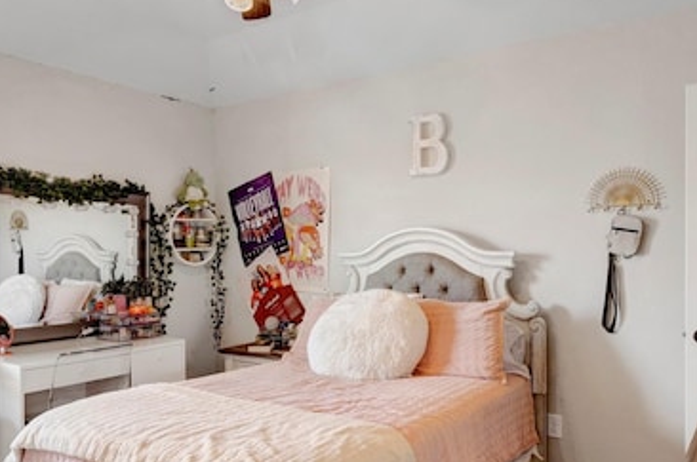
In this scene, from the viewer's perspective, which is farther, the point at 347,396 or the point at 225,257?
the point at 225,257

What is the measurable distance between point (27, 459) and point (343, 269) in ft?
7.32

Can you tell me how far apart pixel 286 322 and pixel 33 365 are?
1617 mm

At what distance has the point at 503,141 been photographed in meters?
3.33

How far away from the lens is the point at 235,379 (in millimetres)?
2742

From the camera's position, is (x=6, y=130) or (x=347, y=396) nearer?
(x=347, y=396)

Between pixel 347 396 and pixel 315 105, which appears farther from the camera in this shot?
pixel 315 105

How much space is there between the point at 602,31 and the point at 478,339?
1706 millimetres

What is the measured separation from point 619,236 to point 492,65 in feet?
3.93

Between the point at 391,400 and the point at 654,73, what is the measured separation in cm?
206

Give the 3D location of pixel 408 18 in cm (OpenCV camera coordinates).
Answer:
(34, -119, 337)

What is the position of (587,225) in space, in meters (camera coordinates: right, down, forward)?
(1.25, -0.02, 3.06)

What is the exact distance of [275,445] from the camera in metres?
1.74

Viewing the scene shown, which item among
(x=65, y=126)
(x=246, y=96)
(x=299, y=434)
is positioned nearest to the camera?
(x=299, y=434)

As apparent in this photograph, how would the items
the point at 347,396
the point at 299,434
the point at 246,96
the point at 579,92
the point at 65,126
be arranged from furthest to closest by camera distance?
the point at 246,96 → the point at 65,126 → the point at 579,92 → the point at 347,396 → the point at 299,434

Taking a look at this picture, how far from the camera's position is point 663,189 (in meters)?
2.87

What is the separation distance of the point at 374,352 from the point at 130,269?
2078 millimetres

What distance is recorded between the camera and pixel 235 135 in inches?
179

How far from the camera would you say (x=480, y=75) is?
3.41m

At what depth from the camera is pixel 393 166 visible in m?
3.73

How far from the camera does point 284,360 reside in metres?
3.18

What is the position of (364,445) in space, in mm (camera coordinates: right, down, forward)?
(50, 674, 1776)

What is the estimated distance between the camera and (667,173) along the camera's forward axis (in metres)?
2.86
